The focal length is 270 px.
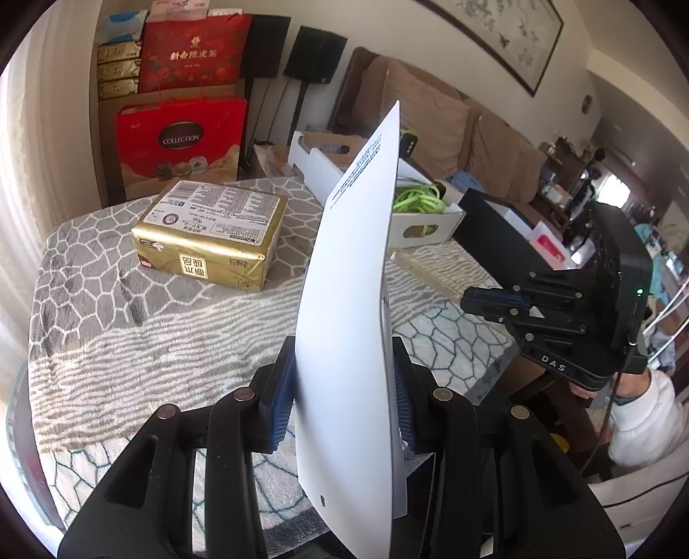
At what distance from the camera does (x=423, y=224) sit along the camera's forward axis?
33.0cm

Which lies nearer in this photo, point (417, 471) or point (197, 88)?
point (417, 471)

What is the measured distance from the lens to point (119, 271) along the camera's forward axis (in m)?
0.199

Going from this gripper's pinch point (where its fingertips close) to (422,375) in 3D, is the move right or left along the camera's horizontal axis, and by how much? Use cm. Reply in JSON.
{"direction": "right", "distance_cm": 2.9}

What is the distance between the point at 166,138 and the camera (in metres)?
0.458

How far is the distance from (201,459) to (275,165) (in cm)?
73.8

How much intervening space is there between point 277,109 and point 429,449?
1180 mm

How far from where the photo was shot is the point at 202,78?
0.460m

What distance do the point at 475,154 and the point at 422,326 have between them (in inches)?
54.87

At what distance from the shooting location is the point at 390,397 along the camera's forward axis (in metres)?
0.070

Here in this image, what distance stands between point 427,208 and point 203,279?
0.276 m

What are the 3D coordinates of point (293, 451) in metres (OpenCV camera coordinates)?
(-0.034, 0.120, 0.153)

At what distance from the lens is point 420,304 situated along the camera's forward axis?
28.9cm

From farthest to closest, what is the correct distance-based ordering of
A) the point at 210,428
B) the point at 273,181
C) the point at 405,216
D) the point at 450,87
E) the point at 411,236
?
the point at 450,87 → the point at 273,181 → the point at 411,236 → the point at 405,216 → the point at 210,428

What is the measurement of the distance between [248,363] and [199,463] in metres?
0.089

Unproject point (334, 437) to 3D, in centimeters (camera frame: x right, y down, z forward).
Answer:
(-0.3, 5.8, 8.3)

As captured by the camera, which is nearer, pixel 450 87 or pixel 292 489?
pixel 292 489

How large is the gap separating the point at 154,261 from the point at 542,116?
9.641 ft

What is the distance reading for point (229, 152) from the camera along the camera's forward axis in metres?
0.598

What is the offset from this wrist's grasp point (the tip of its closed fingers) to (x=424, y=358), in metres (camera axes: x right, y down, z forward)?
(0.079, 0.043, 0.108)

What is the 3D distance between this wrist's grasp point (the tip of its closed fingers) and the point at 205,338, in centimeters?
12.8

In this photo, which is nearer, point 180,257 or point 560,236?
point 180,257

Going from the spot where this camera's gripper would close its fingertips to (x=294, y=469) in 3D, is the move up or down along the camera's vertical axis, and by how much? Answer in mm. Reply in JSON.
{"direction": "down", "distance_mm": 95}

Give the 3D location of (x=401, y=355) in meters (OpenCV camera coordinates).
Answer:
(0.024, 0.032, 0.103)

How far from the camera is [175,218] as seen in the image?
198mm

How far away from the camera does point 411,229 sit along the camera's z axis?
325mm

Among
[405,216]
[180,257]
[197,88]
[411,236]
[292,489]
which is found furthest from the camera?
[197,88]
